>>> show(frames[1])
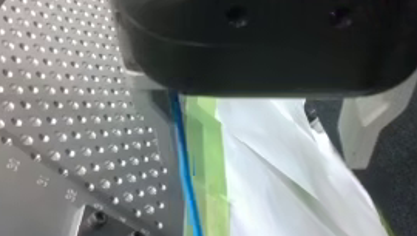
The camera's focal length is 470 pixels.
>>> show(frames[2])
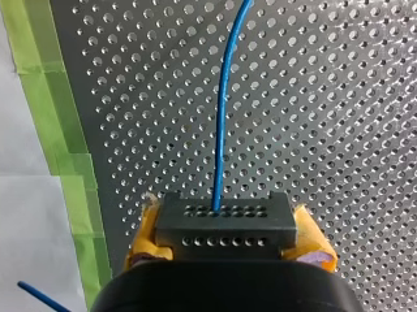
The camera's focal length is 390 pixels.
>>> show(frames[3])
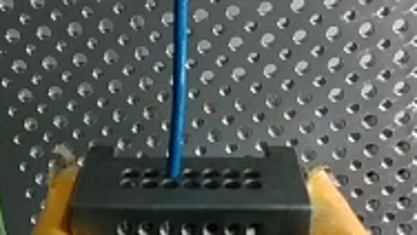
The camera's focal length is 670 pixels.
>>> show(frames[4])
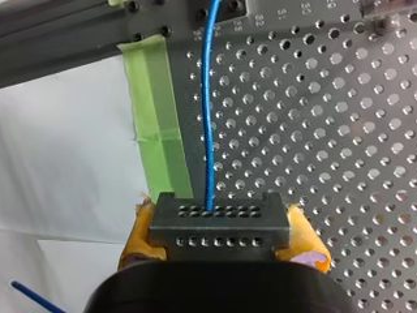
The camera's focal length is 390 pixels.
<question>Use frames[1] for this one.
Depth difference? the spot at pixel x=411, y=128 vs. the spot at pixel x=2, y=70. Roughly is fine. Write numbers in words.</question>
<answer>Forty-four centimetres.</answer>
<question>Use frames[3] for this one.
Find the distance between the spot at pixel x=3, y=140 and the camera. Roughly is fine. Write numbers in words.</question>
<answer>Forty-four centimetres.</answer>
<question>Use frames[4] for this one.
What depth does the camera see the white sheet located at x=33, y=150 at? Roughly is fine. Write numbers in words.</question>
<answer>Forty-eight centimetres.</answer>
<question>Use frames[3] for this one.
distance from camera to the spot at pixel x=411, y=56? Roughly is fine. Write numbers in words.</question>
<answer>Forty-two centimetres.</answer>
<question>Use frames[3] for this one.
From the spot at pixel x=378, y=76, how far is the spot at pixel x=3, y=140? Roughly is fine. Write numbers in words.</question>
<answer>Twenty-five centimetres.</answer>
